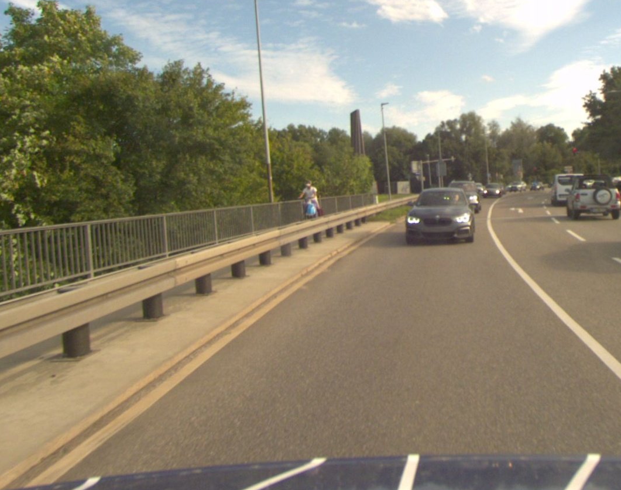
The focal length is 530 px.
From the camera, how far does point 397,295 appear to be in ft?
26.2

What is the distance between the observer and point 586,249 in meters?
11.6

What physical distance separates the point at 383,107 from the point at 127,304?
3985 cm

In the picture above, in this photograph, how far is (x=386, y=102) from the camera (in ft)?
140

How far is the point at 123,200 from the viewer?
17.8m

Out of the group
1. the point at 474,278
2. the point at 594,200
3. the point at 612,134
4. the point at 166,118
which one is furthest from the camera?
the point at 612,134

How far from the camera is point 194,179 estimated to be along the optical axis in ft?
59.0

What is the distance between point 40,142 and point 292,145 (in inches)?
738

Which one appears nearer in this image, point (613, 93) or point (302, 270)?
point (302, 270)

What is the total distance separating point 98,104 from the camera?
1748 cm

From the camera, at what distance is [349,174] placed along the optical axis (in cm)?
3267

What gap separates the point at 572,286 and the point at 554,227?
10157 millimetres

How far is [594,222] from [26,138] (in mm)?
19145

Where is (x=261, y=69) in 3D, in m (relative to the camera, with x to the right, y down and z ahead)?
(-1.61, -6.27, 19.08)

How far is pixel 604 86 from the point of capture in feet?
170

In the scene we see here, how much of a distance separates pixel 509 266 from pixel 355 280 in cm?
301

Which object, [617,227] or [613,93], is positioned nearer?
[617,227]

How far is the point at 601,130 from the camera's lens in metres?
44.5

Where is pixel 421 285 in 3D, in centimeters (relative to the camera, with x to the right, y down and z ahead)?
(185, 65, 861)

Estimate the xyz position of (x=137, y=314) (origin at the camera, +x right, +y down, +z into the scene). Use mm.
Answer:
(-1581, 639, 5644)

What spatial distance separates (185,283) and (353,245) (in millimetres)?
7996

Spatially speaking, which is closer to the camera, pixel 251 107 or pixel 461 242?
pixel 461 242

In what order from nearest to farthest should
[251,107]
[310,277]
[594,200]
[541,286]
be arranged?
[541,286]
[310,277]
[594,200]
[251,107]
